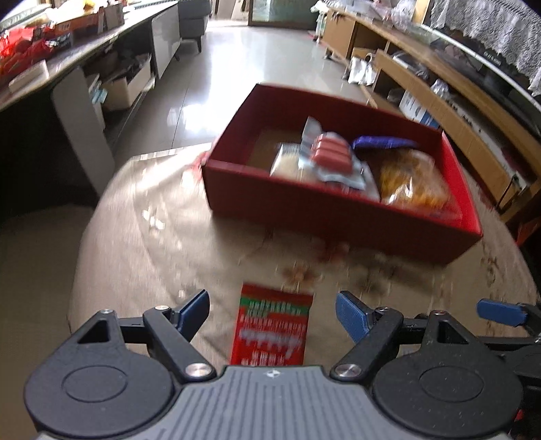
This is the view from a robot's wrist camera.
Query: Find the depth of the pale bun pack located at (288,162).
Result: 9.5 inches
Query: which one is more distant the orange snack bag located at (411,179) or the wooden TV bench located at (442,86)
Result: the wooden TV bench
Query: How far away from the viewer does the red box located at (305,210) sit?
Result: 8.5 inches
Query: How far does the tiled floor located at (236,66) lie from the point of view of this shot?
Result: 45.4 inches
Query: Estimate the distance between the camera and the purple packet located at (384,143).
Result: 9.6 inches
